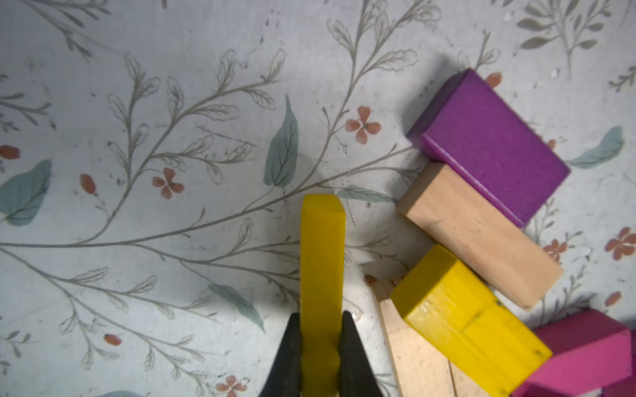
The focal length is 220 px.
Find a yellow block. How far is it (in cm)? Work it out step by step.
Location: (445, 302)
Endpoints: (411, 270), (525, 379)
Size in pixels = sqrt((525 - 411)^2 + (379 - 270)^2) = 158 px
True size ≈ 6.0 cm
Distance = focal length * true size / size in pixels = 220 * 6.0 / 158 = 8.4 cm
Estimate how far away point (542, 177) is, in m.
0.089
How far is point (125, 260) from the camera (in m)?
0.101
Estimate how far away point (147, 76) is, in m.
0.087
